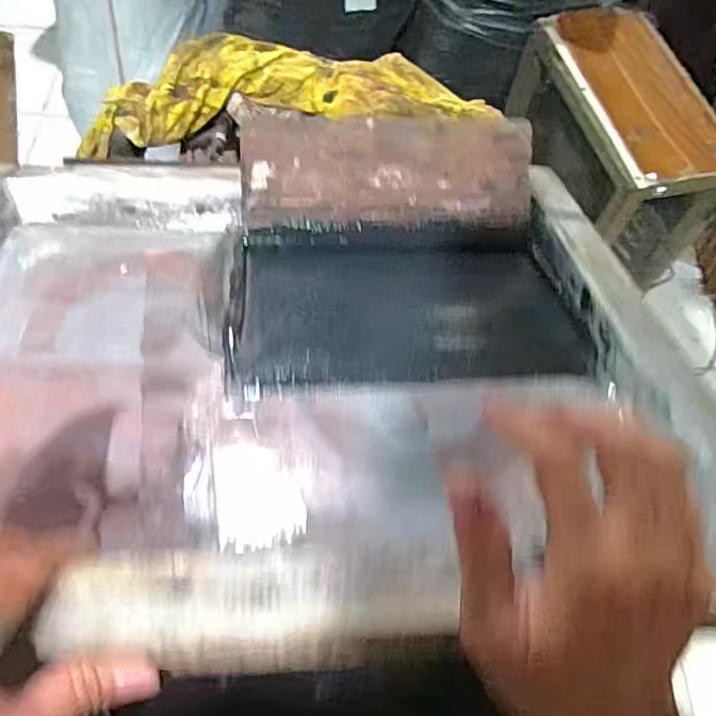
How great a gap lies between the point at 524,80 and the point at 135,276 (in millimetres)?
1135

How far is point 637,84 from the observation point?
3.750ft

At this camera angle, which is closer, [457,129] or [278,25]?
[457,129]

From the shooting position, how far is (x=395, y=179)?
557 millimetres

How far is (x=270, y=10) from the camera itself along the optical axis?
1.230m

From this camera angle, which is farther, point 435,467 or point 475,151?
point 475,151

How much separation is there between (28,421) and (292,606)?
234 millimetres

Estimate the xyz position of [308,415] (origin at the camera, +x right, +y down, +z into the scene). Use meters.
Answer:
(-0.033, 0.039, 0.405)

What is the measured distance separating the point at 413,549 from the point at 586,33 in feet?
4.249

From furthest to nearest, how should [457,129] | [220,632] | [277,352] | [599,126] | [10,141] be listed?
[10,141], [599,126], [457,129], [277,352], [220,632]

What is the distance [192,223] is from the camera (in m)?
0.599

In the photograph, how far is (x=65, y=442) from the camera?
0.379 m

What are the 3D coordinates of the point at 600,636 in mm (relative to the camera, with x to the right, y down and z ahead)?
(91, 104, 224)

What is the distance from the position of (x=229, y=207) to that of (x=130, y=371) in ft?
0.777

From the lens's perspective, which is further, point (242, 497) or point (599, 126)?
point (599, 126)

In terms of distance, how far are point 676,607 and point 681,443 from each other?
14.6 centimetres

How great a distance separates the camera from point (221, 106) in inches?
27.98

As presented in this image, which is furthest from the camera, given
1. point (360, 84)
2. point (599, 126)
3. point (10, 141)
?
point (10, 141)

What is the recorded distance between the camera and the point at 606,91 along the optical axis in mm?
1149

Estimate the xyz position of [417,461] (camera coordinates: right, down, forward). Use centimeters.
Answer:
(3.7, 6.6, 37.8)

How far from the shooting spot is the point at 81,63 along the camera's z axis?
4.705 ft

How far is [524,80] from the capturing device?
133.8cm

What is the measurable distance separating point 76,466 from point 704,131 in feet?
3.876
